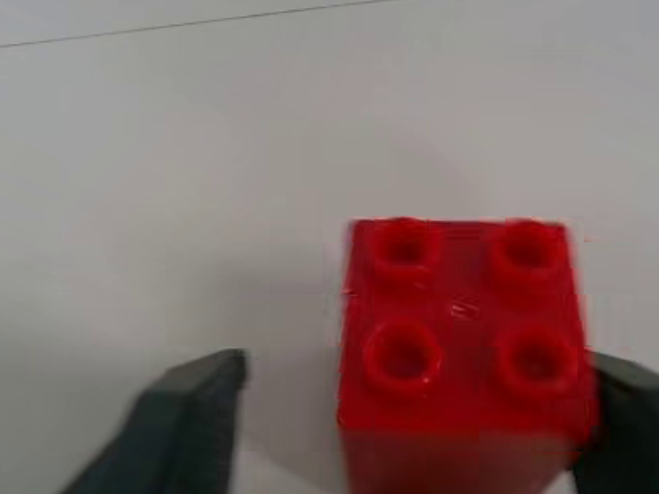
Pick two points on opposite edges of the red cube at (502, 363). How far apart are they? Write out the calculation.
True size ≈ 3.2 cm
Opposite edges: (339, 361), (591, 365)
Apparent size = √((591 - 339)² + (365 - 361)²) = 252 px
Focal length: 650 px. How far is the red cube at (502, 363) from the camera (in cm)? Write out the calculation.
Depth = focal length · true size / apparent size = 650 · 3.2 / 252 = 8.3 cm
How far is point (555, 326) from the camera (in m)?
0.083
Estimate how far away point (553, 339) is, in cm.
8.0
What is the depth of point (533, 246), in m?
0.089
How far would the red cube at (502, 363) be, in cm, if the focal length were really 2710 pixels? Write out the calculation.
Depth = focal length · true size / apparent size = 2710 · 3.2 / 252 = 34.4 cm
